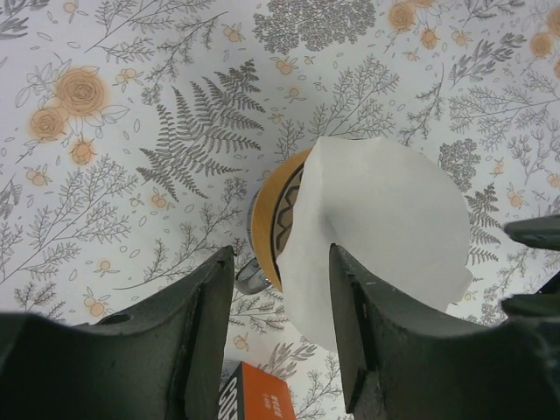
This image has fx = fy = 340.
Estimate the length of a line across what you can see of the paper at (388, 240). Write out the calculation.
Physical size ≈ 9.4 cm
Opposite edges: (285, 246), (469, 237)
Size in pixels = √((469 - 285)² + (246 - 237)²) = 184 px
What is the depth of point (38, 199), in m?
0.310
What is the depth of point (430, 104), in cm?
37.3
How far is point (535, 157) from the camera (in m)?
0.398
